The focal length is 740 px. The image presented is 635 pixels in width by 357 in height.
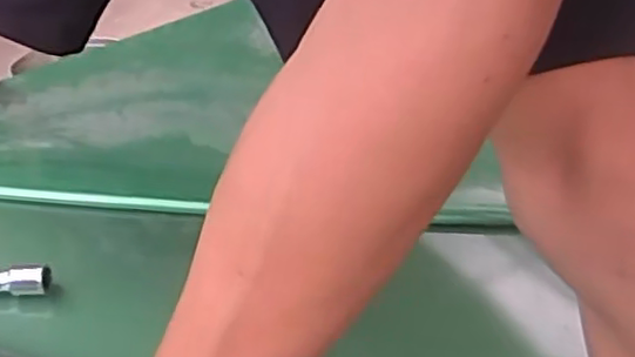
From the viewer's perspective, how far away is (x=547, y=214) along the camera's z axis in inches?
14.14

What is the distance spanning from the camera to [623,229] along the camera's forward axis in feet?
1.108

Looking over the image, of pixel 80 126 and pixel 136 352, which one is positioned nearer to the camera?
pixel 136 352

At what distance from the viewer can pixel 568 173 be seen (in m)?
0.343

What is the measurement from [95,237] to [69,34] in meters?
0.163

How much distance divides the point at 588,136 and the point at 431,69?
0.428ft

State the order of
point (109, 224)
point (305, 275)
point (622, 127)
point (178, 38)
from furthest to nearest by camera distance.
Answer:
point (178, 38), point (109, 224), point (622, 127), point (305, 275)

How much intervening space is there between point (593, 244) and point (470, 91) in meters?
0.150

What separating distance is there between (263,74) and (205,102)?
75 mm

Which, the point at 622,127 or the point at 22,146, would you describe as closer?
the point at 622,127

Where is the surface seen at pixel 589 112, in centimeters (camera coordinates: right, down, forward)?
(12.7, -3.1, 33.4)

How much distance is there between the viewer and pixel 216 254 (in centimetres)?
29.5

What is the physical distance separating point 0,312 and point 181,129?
9.64 inches

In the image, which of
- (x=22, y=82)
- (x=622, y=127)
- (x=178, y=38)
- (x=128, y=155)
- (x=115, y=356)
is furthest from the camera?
(x=178, y=38)

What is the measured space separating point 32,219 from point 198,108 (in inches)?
7.75

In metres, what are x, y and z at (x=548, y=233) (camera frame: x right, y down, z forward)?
(0.117, 0.027, 0.365)

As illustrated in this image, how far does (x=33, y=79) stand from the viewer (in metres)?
0.795

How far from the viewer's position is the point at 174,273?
1.928 ft

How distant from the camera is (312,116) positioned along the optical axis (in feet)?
0.861

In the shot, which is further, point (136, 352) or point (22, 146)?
point (22, 146)

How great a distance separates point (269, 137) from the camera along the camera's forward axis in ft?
0.913

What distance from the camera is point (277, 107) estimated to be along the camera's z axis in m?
0.280

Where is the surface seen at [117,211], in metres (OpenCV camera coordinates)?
(-0.165, 0.027, 0.626)
